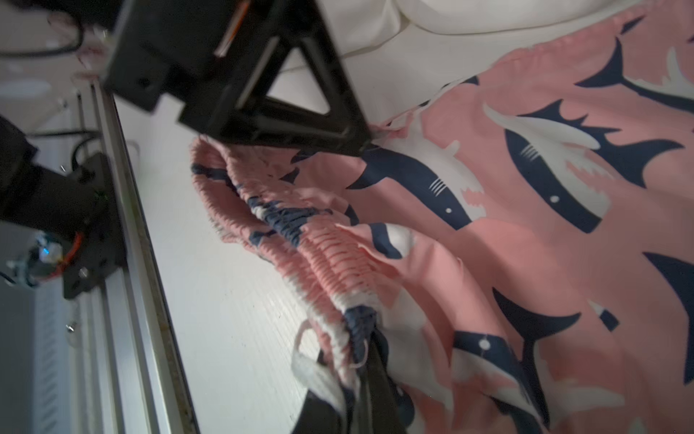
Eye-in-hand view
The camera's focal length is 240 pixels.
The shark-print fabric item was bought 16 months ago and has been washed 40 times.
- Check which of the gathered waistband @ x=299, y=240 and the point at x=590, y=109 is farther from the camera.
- The point at x=590, y=109.
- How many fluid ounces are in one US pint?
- There are 16 US fluid ounces in one US pint.
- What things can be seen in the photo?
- A pink shark-print fabric item, a white surface, dark gripper parts, a metal rail and some wires.
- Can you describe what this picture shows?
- A dark gripper holds the gathered edge of a pink fabric item with a shark print, which is spread over a white surface.
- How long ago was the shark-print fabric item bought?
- It was bought 16 months ago.
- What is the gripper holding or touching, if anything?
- The gathered edge of the pink fabric
